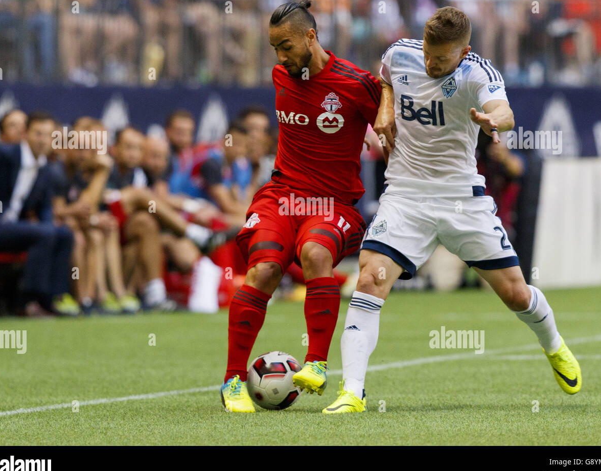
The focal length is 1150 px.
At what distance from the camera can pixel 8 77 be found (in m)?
15.6

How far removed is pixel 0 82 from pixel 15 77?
0.44m

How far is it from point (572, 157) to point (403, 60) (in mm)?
12142

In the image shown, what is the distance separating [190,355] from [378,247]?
334 cm

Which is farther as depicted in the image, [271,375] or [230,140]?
[230,140]

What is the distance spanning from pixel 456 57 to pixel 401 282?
1024 centimetres

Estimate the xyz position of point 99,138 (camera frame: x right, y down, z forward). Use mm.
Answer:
(-2273, -1098, 13015)

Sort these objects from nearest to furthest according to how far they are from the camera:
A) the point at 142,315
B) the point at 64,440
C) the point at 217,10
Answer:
the point at 64,440, the point at 142,315, the point at 217,10

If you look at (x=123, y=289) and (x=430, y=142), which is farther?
(x=123, y=289)

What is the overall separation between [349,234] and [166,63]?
10337 millimetres

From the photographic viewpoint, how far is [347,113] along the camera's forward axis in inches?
259

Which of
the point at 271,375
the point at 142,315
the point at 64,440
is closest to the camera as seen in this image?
the point at 64,440

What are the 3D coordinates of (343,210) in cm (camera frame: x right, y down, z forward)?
(25, -15, 668)

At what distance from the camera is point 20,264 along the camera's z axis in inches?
480

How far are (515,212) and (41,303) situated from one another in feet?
21.7

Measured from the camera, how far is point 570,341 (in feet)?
32.9

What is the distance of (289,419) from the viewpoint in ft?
19.1

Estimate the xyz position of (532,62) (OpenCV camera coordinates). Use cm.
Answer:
(364, -272, 1807)

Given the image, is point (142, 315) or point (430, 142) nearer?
point (430, 142)

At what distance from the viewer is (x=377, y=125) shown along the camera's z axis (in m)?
6.32

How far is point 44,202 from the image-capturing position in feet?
40.2

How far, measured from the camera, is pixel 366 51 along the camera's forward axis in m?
17.1

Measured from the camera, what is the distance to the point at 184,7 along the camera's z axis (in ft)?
54.3
